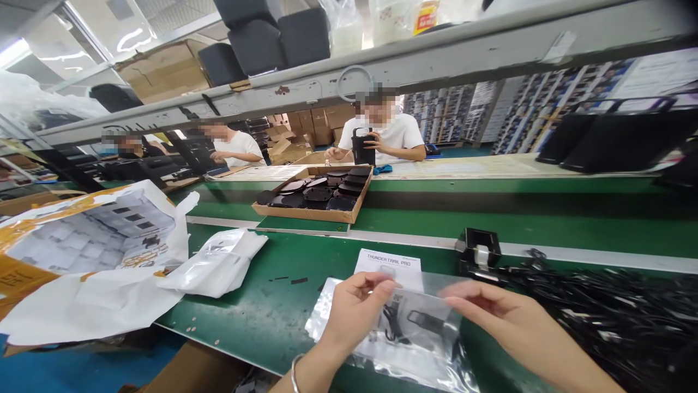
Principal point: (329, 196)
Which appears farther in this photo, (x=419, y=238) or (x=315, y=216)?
(x=315, y=216)

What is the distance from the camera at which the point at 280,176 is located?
1.008 meters

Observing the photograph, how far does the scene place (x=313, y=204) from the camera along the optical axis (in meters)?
0.547

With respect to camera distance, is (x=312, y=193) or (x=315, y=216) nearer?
(x=315, y=216)

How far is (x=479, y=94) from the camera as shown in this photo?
2.863 m

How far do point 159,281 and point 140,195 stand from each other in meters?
0.358

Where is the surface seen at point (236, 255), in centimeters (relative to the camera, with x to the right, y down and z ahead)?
(-21.7, 18.3, 39.9)

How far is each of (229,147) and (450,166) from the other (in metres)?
1.685

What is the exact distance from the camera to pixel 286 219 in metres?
0.556

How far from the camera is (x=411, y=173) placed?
794mm

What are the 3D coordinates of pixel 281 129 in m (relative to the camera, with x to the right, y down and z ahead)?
(-1.264, -2.333, 4.480)

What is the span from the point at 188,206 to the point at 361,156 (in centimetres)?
75.1

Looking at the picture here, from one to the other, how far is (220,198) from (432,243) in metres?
1.349

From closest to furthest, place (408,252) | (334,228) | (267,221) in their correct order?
(408,252) < (334,228) < (267,221)

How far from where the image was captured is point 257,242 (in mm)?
451

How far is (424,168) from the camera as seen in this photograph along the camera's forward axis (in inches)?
32.76

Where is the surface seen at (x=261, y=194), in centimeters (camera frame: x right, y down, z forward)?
(-26.0, -1.1, 64.9)

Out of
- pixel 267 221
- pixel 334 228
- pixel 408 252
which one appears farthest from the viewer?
pixel 267 221

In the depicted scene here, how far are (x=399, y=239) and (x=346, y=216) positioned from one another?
0.153 m

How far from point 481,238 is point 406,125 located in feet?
2.923

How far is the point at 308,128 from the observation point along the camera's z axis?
486.8 centimetres

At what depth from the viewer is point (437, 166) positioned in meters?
0.837

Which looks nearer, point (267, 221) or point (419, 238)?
point (419, 238)
